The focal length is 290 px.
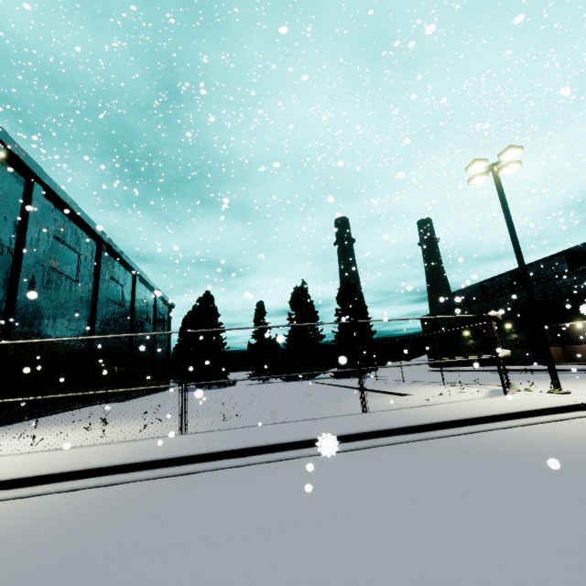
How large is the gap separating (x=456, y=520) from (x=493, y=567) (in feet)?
2.71

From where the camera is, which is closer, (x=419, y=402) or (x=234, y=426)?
(x=234, y=426)

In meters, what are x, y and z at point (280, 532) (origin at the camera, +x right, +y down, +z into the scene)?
(-0.14, 2.80, 3.43)

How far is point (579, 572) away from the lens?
246 cm

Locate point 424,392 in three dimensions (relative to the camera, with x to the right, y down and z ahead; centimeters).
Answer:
(607, 459, 1355)

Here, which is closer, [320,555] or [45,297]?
[320,555]

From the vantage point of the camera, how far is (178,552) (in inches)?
126

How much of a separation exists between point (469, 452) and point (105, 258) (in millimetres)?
34635

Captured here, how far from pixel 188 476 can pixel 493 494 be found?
5107 millimetres

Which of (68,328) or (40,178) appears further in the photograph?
(68,328)

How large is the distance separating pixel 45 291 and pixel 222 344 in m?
26.4

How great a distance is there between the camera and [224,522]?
149 inches

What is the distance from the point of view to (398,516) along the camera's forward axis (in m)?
3.55

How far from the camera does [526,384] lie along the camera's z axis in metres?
15.7

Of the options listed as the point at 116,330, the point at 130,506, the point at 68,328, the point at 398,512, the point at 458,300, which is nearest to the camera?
the point at 398,512

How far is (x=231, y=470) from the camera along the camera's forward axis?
228 inches

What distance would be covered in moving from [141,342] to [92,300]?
49.6ft

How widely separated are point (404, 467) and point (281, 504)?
2370mm

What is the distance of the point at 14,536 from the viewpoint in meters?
3.89

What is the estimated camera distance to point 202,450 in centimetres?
636

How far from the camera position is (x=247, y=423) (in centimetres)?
935

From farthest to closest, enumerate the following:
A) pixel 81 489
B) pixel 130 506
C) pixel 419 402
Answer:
pixel 419 402 > pixel 81 489 > pixel 130 506

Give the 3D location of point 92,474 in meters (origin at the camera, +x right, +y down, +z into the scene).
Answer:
(-4.00, 3.61, 5.82)
